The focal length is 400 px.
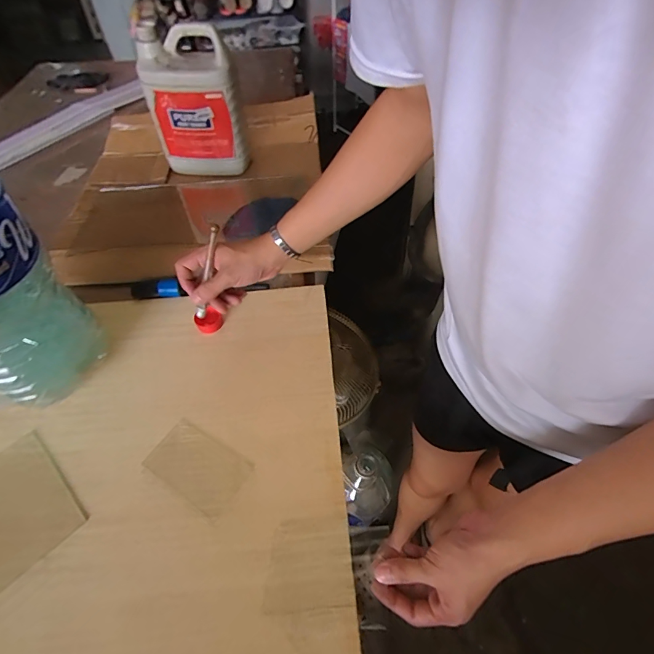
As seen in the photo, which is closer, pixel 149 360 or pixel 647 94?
pixel 647 94

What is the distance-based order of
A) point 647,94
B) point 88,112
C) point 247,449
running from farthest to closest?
point 88,112 > point 247,449 > point 647,94

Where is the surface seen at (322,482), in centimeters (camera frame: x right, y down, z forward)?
(-0.5, 18.0, 46.2)

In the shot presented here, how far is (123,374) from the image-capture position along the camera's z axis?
1.851 feet

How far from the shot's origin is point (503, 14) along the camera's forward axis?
0.631 feet

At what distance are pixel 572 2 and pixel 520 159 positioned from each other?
0.069 metres

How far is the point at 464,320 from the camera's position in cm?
37.8

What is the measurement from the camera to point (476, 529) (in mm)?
360

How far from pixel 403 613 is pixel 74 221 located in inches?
33.14

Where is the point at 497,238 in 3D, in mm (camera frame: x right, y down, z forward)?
(113, -59, 263)

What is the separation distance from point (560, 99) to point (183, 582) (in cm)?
49.9

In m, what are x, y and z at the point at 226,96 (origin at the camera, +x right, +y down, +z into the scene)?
(-0.188, -0.428, 0.744)

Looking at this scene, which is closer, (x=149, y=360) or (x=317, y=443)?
(x=317, y=443)

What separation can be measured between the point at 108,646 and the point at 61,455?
0.729ft

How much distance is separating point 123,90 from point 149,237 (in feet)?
1.864

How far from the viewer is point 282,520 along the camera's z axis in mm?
439

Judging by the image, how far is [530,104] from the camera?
7.89 inches

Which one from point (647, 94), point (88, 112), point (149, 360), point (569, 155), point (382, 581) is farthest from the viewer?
point (88, 112)

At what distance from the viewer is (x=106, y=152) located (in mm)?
908

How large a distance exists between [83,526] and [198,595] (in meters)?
0.155

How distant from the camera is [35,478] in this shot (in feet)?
1.575

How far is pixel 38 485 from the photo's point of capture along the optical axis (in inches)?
18.72
